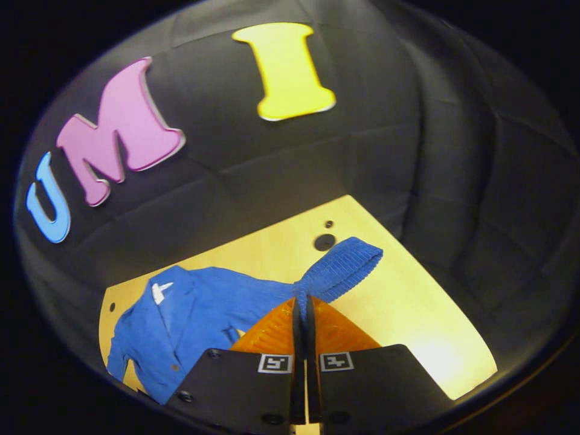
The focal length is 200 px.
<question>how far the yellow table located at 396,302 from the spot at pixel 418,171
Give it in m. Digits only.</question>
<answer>0.509</answer>
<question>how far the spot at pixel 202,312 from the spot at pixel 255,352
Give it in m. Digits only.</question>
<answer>0.374</answer>
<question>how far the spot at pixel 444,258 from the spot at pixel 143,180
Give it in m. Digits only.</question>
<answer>1.111</answer>
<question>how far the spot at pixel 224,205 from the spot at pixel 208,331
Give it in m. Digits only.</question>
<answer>0.333</answer>
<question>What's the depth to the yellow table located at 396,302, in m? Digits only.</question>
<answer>0.267</answer>
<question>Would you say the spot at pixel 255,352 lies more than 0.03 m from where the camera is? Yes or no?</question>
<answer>Yes.</answer>
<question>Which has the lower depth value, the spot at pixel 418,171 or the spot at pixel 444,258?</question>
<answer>spot at pixel 418,171</answer>
